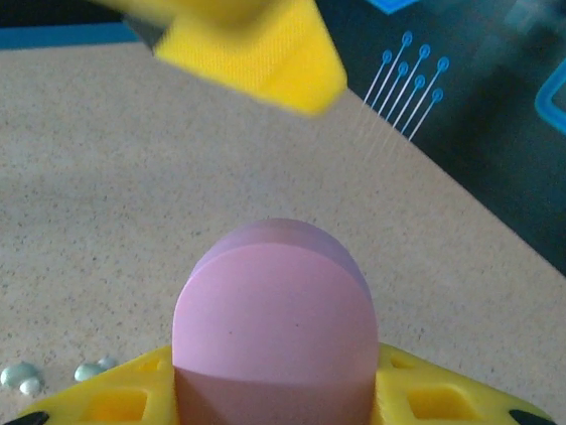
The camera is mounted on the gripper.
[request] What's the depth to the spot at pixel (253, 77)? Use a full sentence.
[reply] The camera is separated from the spot at pixel (253, 77) by 12.2 centimetres.
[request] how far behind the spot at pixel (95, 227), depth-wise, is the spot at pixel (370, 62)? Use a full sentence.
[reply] The distance from the camera to the spot at pixel (370, 62) exceeds that to the spot at pixel (95, 227) by 28.7 centimetres.
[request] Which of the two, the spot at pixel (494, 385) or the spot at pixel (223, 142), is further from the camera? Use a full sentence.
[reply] Of the pair the spot at pixel (494, 385) and the spot at pixel (223, 142), the one farther out is the spot at pixel (223, 142).
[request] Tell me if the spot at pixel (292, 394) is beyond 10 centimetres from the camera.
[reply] no
